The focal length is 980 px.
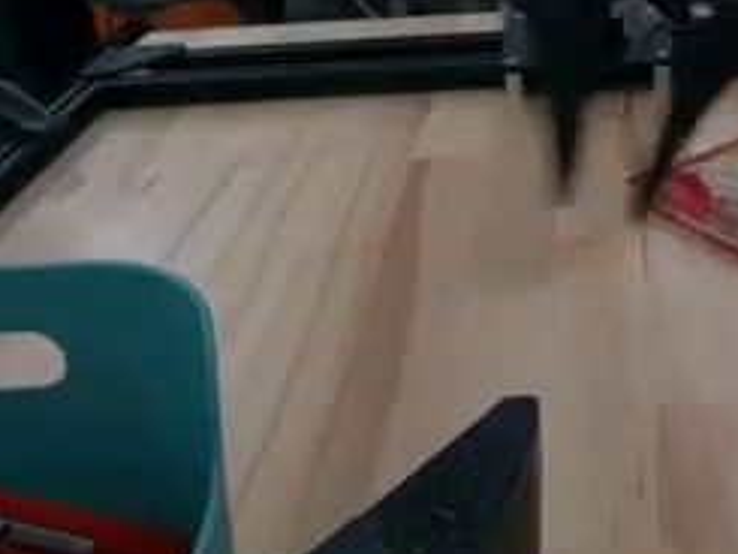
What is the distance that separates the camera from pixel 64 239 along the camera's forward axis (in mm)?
632

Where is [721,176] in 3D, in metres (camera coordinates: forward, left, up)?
(0.550, -0.208, 0.060)

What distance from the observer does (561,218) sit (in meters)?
0.561

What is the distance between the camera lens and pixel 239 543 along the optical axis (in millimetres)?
385

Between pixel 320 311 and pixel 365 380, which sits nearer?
pixel 365 380

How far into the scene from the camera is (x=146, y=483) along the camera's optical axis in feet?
1.165

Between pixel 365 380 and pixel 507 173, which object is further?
pixel 507 173

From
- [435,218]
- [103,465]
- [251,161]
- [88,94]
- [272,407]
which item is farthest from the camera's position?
[88,94]

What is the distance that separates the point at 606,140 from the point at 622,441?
30.4 cm

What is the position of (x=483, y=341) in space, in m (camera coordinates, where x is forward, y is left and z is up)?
(0.469, -0.056, -0.031)

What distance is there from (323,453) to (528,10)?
20.4cm

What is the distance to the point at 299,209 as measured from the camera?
623mm

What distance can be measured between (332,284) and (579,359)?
15.1 centimetres

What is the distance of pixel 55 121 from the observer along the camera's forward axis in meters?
0.765

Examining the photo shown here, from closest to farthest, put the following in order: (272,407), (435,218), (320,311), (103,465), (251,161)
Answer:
(103,465), (272,407), (320,311), (435,218), (251,161)

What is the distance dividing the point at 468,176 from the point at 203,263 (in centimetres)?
17.1

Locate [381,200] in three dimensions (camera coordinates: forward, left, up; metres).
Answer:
(0.615, -0.010, 0.047)

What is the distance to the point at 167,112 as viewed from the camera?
79.8 cm

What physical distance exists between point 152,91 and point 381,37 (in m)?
0.188

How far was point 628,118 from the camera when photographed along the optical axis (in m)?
0.667

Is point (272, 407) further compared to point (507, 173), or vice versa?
point (507, 173)

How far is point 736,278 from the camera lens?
1.567ft

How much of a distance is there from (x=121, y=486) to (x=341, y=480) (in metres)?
0.086
